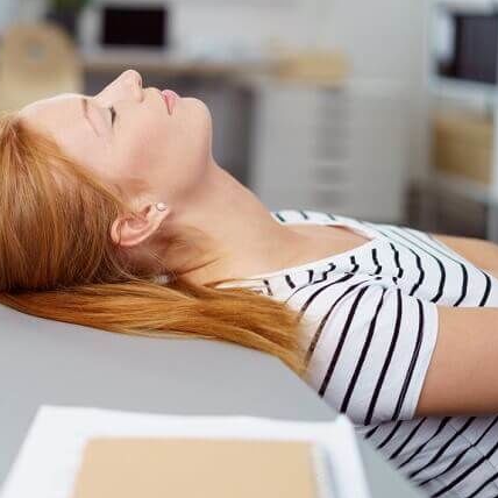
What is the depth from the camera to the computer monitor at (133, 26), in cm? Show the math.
Edge pixels: (100, 26), (167, 26)
True size parallel to the image plane ≈ 32.2 cm
Size in the image = 167 − 100 = 67 px
Focal length ≈ 1170 px
Distance = focal length × true size ÷ size in the image = 1170 × 32.2 ÷ 67 = 562.3 cm
